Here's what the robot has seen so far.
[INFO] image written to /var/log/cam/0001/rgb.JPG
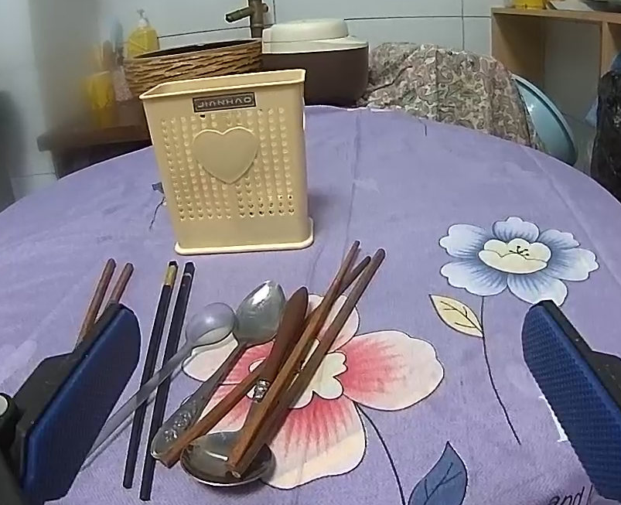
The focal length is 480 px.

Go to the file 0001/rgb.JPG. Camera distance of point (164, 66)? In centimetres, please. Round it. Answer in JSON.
{"answer_cm": 98}
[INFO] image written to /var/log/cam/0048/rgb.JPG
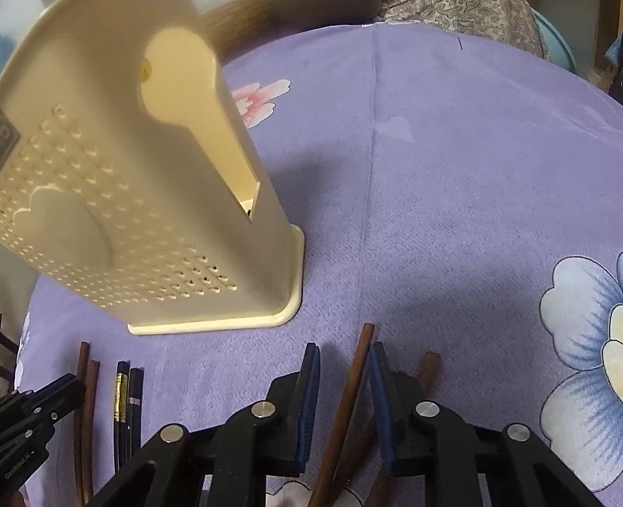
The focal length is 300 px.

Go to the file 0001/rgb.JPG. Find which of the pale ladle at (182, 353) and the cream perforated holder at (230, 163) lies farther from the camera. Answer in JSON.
{"answer": "cream perforated holder"}
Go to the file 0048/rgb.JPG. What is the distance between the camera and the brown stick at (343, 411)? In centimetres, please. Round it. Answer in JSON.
{"answer_cm": 11}
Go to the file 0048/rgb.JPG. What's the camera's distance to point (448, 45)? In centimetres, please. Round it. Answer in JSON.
{"answer_cm": 28}
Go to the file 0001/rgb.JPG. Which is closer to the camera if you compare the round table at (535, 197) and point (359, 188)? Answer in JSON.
{"answer": "round table at (535, 197)"}
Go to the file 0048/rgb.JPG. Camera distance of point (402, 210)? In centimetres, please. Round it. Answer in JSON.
{"answer_cm": 16}
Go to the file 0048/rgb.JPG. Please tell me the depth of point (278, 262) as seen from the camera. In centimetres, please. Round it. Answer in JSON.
{"answer_cm": 14}
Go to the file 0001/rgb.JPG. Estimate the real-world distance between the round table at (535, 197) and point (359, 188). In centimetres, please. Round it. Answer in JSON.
{"answer_cm": 20}
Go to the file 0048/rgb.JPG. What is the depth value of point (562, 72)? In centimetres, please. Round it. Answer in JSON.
{"answer_cm": 20}
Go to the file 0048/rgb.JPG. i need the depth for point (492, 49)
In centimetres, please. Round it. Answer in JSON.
{"answer_cm": 26}
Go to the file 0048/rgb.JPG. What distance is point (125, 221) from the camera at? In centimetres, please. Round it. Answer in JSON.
{"answer_cm": 9}
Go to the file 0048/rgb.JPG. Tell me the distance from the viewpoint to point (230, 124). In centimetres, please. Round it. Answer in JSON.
{"answer_cm": 11}
